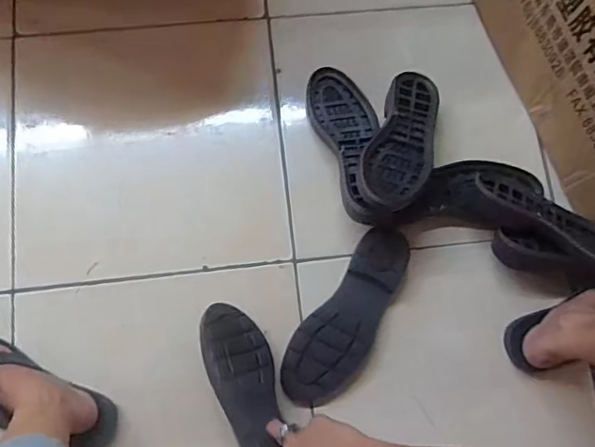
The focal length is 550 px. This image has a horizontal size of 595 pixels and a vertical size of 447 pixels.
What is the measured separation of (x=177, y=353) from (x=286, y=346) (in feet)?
0.501

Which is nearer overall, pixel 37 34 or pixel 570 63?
pixel 570 63

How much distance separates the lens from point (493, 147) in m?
0.914

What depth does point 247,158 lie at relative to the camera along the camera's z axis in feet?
2.747

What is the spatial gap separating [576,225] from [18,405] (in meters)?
0.766

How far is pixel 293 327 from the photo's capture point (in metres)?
0.772

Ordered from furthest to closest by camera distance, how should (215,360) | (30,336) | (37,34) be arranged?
(37,34)
(30,336)
(215,360)

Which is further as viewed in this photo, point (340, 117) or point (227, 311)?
point (340, 117)

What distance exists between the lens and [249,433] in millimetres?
643

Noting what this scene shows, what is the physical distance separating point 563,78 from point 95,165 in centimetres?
68.5

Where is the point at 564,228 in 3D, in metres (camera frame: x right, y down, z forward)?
(0.375, 0.007, 0.767)

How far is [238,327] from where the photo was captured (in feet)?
2.391

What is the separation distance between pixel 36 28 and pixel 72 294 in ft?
1.441

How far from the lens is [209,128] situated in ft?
2.781

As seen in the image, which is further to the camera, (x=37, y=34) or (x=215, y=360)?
(x=37, y=34)

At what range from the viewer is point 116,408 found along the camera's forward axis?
737mm

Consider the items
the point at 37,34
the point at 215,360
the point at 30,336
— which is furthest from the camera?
the point at 37,34

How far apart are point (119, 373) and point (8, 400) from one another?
13.8cm

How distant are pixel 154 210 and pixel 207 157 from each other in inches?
4.47

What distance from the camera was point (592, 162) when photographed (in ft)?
2.487

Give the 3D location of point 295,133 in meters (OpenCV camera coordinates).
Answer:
(-0.004, -0.139, 0.845)

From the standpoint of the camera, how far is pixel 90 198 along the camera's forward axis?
2.634 feet

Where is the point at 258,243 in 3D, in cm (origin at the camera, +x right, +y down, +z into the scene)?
(-5.8, 3.0, 80.9)
